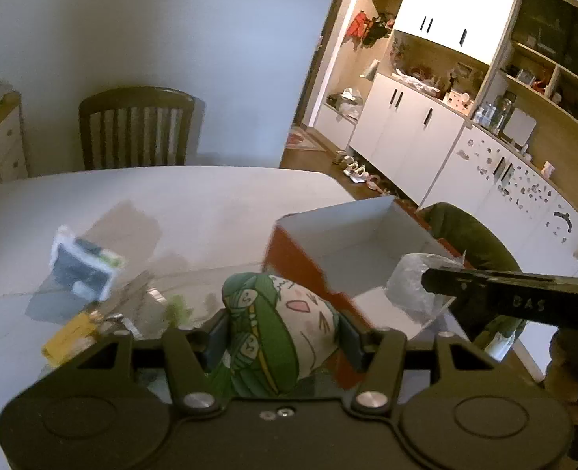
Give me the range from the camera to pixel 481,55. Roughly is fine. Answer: From the viewpoint of this photo, pixel 481,55 is 5ft away.
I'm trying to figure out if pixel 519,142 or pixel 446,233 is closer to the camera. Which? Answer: Of pixel 519,142 and pixel 446,233, nearest the camera position is pixel 446,233.
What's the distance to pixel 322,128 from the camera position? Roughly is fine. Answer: The distance between the lens and pixel 322,128 is 10ft.
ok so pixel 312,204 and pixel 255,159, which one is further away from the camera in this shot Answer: Depth comparison of pixel 312,204 and pixel 255,159: the farther is pixel 255,159.
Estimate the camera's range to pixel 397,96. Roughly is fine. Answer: The distance between the lens and pixel 397,96 is 7ft.
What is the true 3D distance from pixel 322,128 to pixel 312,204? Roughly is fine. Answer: The distance of pixel 322,128 from pixel 312,204 is about 9ft.
